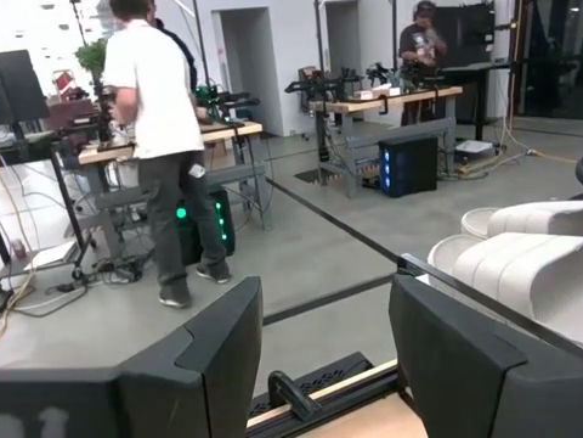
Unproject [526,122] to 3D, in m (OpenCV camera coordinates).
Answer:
(3.266, -1.341, 5.481)

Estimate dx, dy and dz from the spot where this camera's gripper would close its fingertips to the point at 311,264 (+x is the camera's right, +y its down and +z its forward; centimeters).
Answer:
(12.5, 28.8, 255.5)

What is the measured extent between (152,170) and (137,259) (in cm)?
111.2

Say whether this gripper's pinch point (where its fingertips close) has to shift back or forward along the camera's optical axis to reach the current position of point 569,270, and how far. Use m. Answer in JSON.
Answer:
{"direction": "forward", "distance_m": 0.196}

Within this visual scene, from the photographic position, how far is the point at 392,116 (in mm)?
3867

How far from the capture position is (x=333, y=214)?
344.6cm

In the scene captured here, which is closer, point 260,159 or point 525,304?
point 525,304

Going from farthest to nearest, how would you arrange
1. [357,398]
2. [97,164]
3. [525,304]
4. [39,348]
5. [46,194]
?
[46,194] → [97,164] → [39,348] → [357,398] → [525,304]

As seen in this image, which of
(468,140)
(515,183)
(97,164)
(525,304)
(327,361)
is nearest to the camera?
(525,304)

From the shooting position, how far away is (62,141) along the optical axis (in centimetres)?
284.7

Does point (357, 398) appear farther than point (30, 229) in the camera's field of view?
No

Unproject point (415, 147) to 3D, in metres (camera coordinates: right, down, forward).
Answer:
(1.099, -0.627, 3.494)

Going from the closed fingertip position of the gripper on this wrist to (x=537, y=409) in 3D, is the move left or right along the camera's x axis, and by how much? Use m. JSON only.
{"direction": "right", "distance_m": 0.024}

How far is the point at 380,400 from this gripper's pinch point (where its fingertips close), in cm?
40.0

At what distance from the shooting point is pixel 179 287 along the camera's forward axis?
2298mm

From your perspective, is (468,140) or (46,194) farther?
(468,140)

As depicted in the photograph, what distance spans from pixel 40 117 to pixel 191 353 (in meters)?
3.131

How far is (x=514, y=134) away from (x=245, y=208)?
12.360ft

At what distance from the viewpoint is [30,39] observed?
3.359 m

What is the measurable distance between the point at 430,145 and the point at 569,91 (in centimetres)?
284.9

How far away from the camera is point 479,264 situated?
317 millimetres

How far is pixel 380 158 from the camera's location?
362.4 centimetres

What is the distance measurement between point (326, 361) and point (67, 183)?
2507mm

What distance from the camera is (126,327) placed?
2.215 meters

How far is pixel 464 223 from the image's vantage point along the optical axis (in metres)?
0.463

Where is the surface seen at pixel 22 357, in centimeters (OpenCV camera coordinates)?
(-145.1, 74.4, 207.5)

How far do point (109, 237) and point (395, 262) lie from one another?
2.035m
